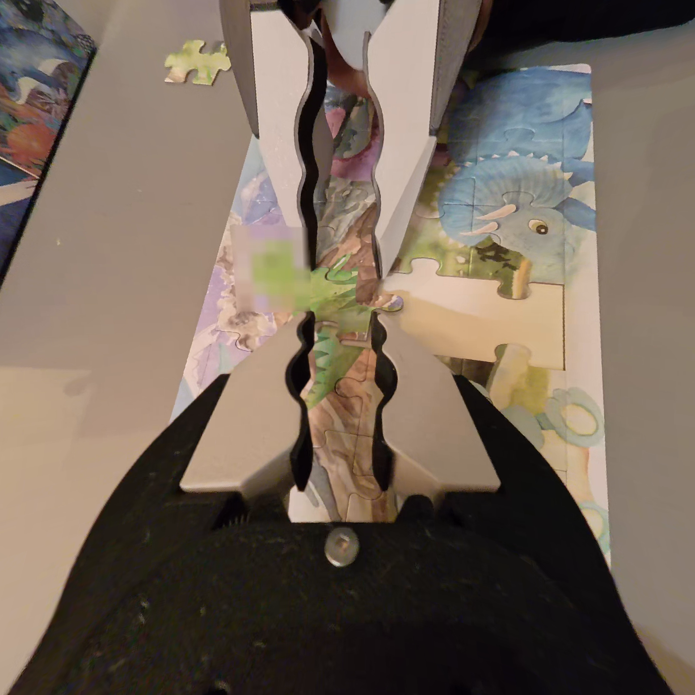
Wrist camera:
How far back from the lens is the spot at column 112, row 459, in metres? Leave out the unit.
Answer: 0.165
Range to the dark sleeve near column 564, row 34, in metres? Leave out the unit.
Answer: 0.185
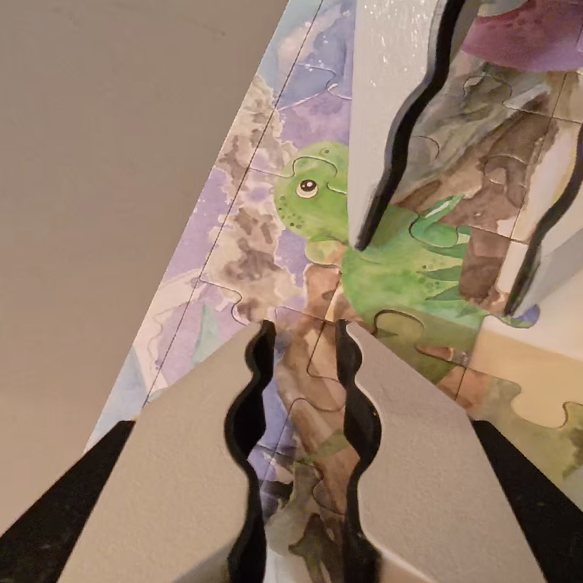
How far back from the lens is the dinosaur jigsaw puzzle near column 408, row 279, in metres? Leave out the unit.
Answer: 0.158
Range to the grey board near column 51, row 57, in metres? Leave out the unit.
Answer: 0.223
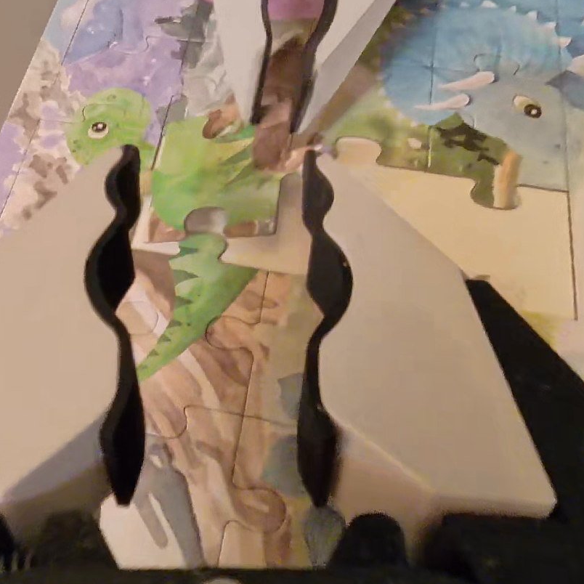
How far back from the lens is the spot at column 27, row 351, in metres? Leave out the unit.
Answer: 0.079
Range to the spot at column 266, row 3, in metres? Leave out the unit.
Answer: 0.153
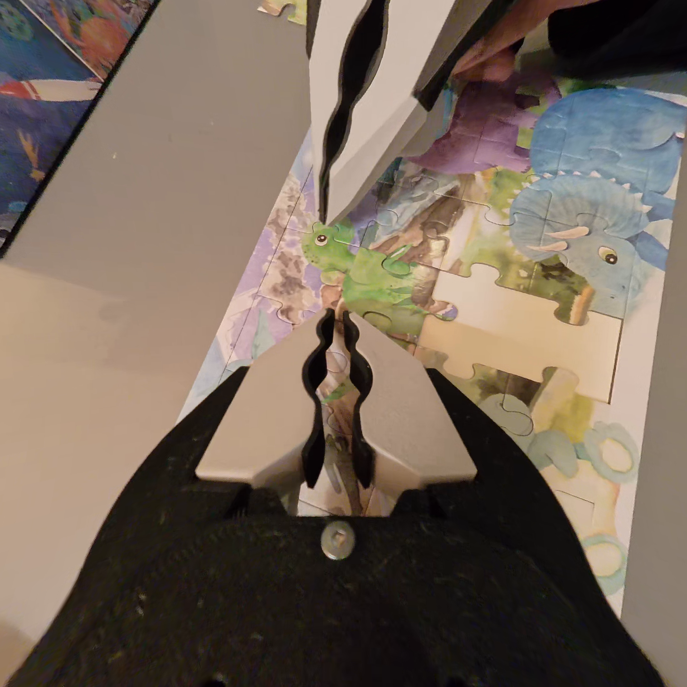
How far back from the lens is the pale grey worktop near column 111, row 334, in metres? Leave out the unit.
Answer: 0.168
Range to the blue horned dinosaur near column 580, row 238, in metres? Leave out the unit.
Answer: 0.157
